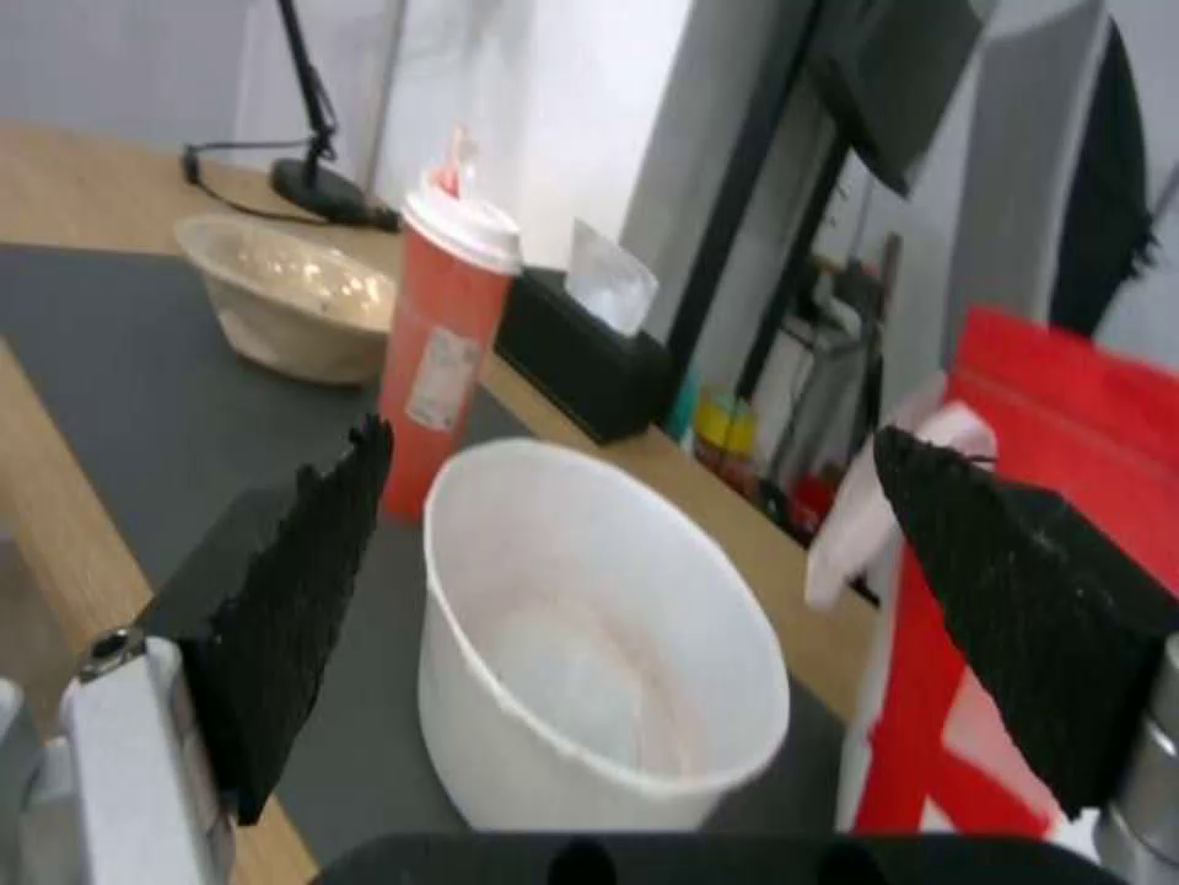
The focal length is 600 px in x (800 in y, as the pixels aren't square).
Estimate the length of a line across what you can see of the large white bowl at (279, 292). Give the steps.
Actual size ≈ 12.5 cm
Edge pixels: (256, 360), (299, 237)
Apparent size = √((299 − 256)² + (360 − 237)²) = 130 px
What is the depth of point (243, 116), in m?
1.28
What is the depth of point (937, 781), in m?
0.26
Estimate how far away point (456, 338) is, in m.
0.42
